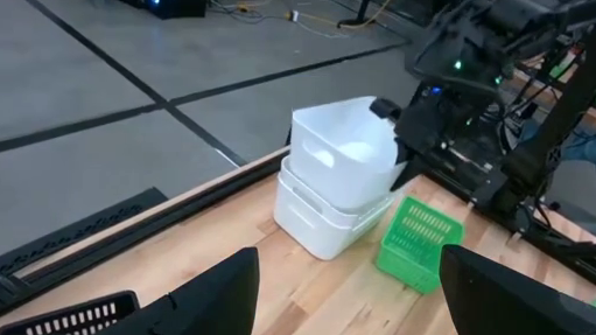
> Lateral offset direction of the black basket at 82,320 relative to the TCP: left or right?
left
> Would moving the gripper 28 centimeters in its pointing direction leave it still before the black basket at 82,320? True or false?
False.
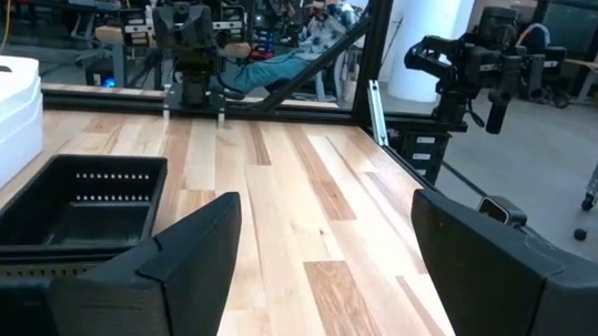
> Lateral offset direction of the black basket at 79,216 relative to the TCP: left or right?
left
